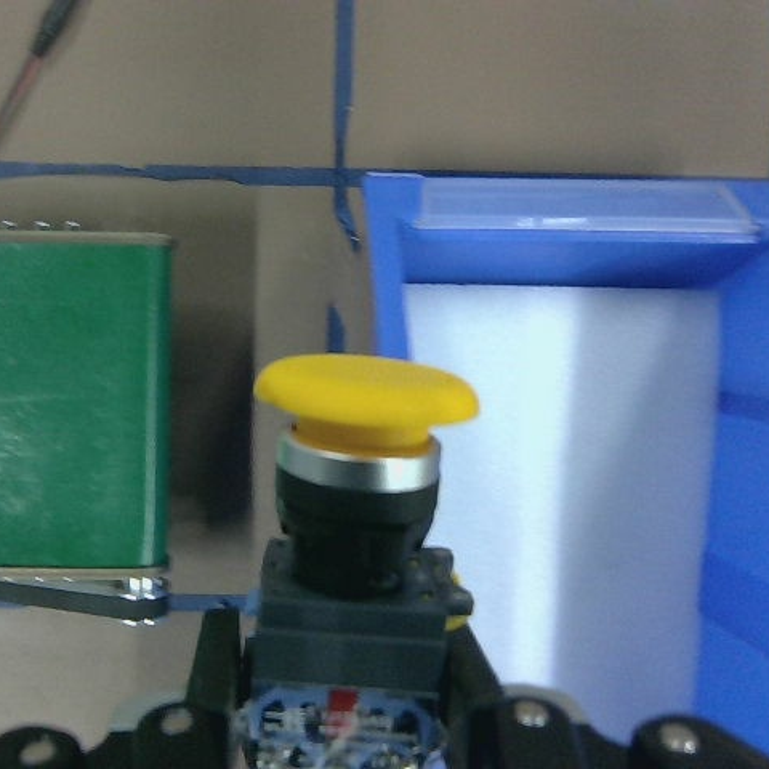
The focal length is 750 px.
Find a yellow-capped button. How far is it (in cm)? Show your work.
Pixel: (358, 404)
Opposite edges: (259, 398), (476, 412)
Span in pixels = sqrt((476 - 259)**2 + (412 - 398)**2) = 217 px
True span ~ 4.2 cm
Distance = focal length * true span / span in pixels = 750 * 4.2 / 217 = 14.5 cm
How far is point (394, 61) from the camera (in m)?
0.40
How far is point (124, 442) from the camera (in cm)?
34.6
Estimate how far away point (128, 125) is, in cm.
40.1
